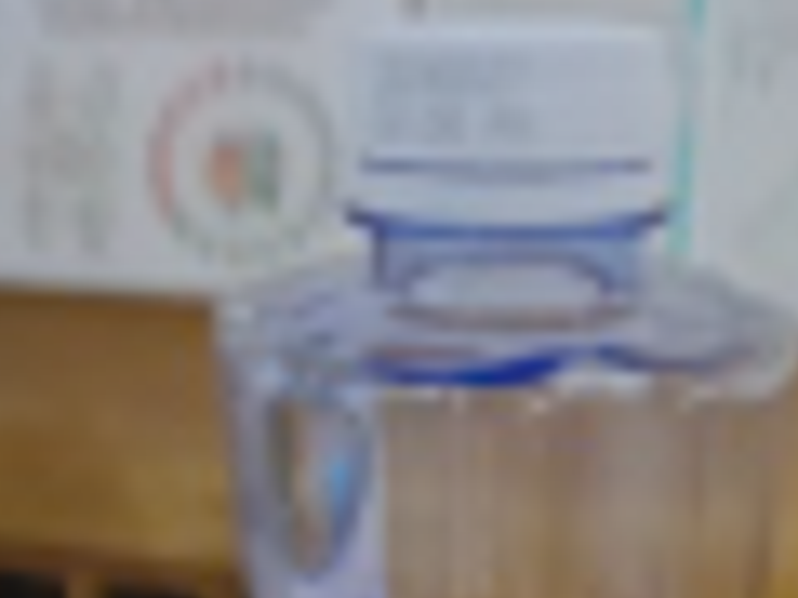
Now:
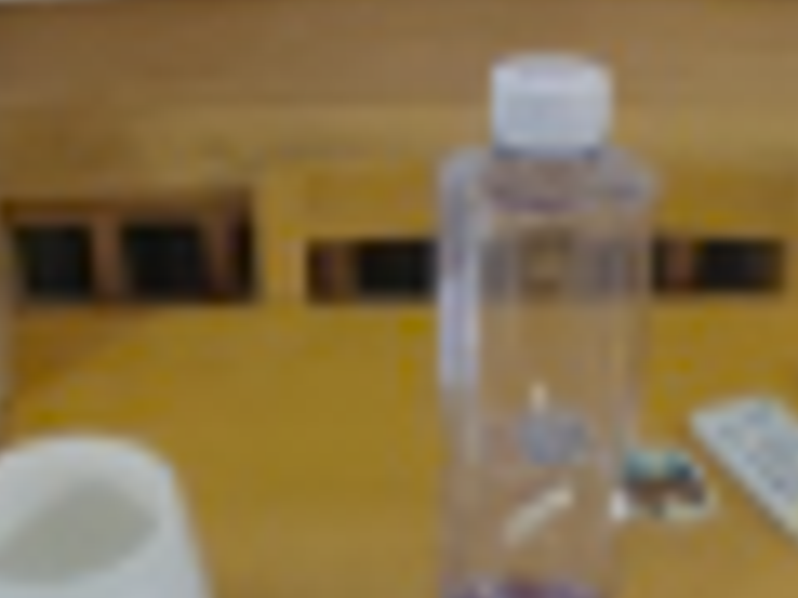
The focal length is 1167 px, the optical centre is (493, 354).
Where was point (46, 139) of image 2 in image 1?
[18, 466]
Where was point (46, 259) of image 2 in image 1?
out of view
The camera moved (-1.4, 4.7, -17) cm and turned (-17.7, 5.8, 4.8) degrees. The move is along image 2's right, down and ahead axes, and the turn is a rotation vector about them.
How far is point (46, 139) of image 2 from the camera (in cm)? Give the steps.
Same point in image 1: (18, 466)
Lens distortion: too large to triangulate
Depth ~ 68.5 cm
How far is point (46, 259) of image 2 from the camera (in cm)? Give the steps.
Same point in image 1: out of view, so can't triangulate
Depth ~ 74.3 cm
